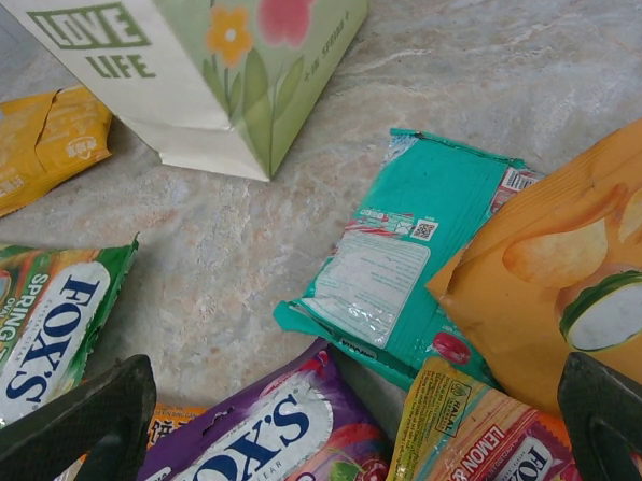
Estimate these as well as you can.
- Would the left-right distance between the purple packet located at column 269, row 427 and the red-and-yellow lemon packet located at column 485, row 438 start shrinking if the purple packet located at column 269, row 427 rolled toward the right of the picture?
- yes
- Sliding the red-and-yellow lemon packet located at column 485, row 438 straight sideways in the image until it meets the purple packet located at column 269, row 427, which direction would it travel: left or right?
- left
